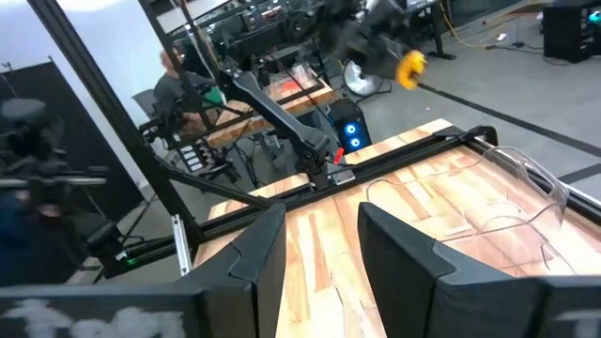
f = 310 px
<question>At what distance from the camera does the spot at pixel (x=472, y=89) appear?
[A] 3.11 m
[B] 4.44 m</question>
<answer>A</answer>
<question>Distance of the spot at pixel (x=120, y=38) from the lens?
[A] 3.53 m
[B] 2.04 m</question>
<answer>A</answer>
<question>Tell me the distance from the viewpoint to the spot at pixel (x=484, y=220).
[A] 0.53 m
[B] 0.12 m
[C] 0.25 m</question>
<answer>A</answer>
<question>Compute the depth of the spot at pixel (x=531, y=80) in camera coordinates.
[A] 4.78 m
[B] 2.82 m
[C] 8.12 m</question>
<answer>B</answer>
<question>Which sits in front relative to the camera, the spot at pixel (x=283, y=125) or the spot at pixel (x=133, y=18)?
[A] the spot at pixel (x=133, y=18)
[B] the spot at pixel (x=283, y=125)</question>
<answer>B</answer>
